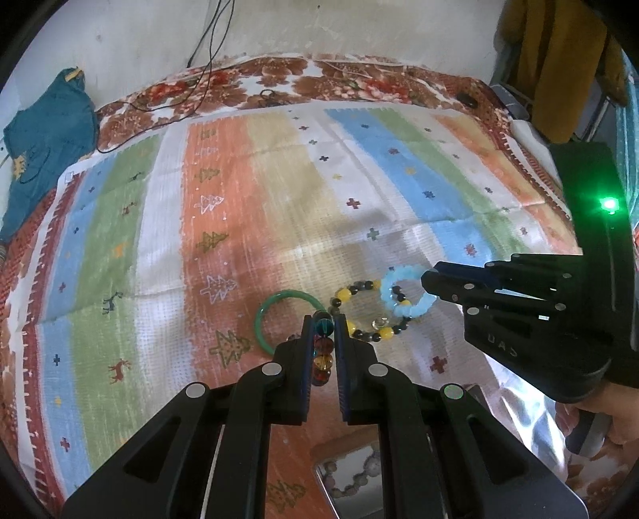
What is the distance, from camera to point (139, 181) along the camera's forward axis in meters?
0.32

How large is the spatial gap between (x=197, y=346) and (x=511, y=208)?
0.58 metres

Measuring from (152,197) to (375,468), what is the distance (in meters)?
0.44

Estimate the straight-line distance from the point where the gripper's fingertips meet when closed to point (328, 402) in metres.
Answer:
0.11

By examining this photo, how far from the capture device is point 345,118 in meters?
0.49

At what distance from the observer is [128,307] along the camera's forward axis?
0.21 m

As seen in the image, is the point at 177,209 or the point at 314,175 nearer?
the point at 177,209

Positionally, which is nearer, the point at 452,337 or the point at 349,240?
the point at 452,337

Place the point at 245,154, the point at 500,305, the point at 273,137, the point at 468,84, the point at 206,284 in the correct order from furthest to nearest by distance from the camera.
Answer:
1. the point at 468,84
2. the point at 273,137
3. the point at 245,154
4. the point at 206,284
5. the point at 500,305

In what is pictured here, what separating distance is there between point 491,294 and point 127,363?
0.32 metres

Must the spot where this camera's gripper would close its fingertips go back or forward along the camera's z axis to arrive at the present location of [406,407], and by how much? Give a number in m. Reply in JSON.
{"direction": "back", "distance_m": 0.075}

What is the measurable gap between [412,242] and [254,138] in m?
0.33

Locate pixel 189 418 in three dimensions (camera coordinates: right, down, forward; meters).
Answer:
(-0.036, 0.041, 0.048)

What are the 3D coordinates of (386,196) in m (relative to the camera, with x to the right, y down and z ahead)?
(0.091, -0.098, 0.343)

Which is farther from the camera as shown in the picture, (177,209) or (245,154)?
(245,154)

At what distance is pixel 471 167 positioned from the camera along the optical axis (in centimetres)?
45.4

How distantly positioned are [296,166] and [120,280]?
30.3cm

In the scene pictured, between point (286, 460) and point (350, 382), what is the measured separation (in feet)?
0.54

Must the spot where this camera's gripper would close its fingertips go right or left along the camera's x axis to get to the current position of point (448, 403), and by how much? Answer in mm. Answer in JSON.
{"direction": "right", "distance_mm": 36}

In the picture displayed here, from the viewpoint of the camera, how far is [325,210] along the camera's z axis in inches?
12.35

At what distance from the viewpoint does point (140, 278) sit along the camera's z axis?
0.761ft

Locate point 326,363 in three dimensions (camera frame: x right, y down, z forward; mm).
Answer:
(1, 52, 122)

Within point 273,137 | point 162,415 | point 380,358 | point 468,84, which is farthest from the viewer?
point 468,84

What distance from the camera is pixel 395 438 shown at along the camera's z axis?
4.5 cm

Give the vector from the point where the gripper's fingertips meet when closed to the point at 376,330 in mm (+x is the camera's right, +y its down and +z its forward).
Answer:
(53, 33, 106)

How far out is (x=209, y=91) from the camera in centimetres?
50.8

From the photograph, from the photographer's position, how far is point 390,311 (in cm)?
24.8
